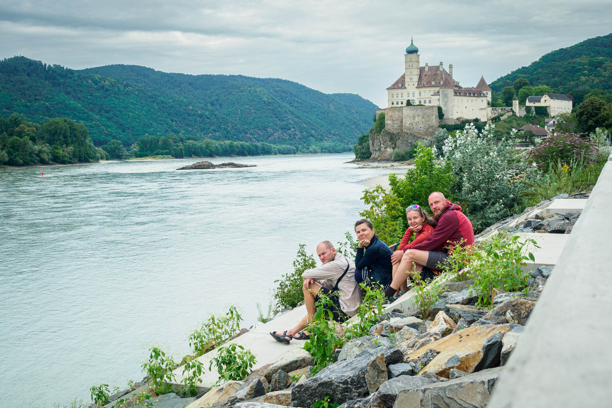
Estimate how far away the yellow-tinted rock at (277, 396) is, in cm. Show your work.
Opposite edges: (264, 397), (291, 397)
True size ≈ 18.6 cm
Size in the image = 291 - 264 = 27 px
Focal length ≈ 500 px
Distance from the camera = focal length × true size / size in the image = 500 × 18.6 / 27 = 344.4 cm
